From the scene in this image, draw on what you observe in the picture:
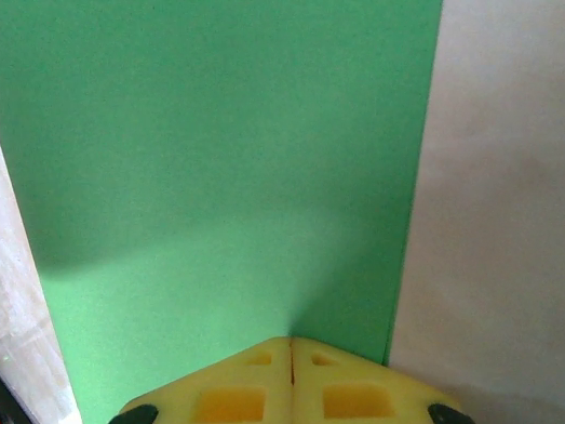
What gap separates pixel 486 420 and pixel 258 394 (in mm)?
37

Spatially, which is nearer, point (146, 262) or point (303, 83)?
point (303, 83)

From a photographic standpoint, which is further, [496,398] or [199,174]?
[199,174]

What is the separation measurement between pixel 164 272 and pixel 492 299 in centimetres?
8.1

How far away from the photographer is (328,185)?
72 mm

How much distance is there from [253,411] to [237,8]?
6.8 centimetres

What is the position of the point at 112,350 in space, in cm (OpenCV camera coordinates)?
(-5.6, 4.6, 14.2)

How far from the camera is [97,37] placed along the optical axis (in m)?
0.100

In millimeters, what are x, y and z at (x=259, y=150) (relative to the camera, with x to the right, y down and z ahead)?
(-4, -11, 79)

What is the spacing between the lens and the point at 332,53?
2.50 inches

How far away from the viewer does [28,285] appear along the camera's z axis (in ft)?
0.743

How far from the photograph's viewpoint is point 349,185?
0.070 m

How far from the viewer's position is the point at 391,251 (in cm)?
6.9

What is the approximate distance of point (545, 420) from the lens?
0.200 ft

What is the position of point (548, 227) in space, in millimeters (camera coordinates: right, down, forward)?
(33, 2, 52)

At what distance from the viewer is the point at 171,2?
0.264 feet

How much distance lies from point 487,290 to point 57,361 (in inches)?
9.67

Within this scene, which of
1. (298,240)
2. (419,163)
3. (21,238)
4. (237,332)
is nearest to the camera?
(419,163)

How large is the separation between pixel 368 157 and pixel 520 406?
43 mm

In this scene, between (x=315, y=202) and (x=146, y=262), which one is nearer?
(x=315, y=202)

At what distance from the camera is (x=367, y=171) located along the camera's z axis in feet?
0.219

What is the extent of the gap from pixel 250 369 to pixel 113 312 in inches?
2.98

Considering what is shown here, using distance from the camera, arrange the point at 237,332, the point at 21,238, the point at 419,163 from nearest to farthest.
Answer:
the point at 419,163
the point at 237,332
the point at 21,238
